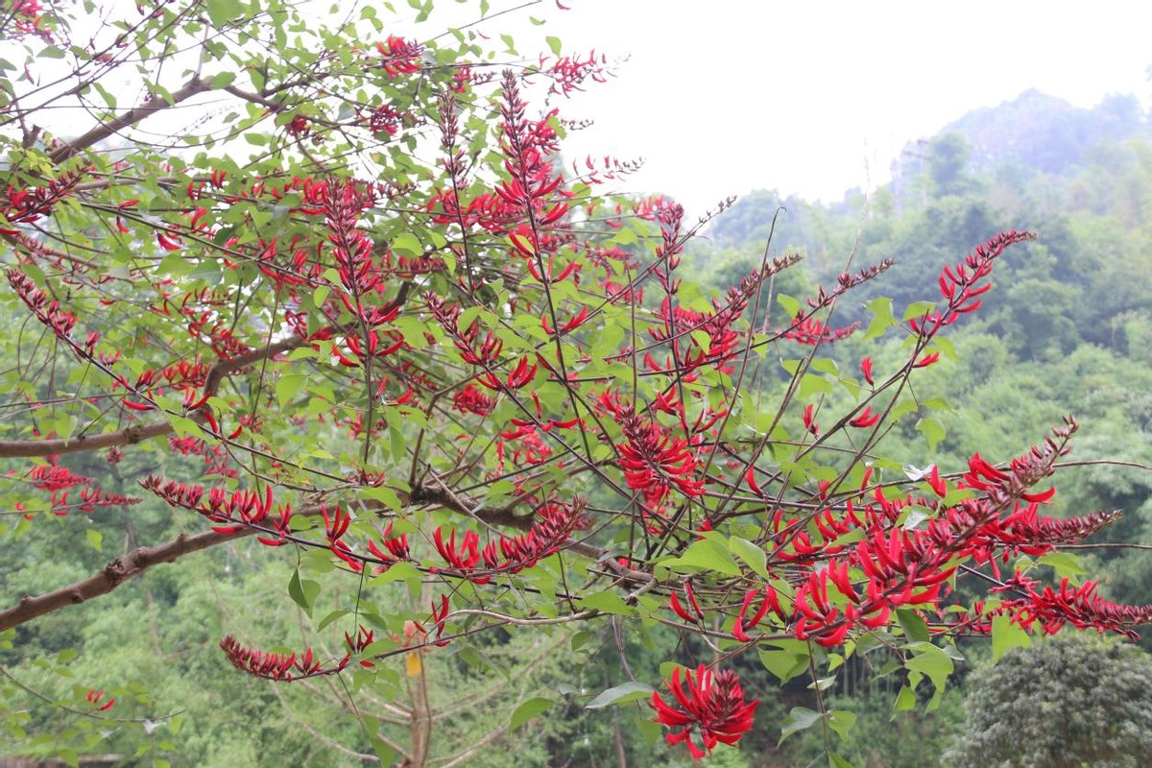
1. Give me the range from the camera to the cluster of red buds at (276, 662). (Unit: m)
1.284
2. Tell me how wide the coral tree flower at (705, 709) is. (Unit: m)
0.092
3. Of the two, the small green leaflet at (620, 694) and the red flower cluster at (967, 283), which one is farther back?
red flower cluster
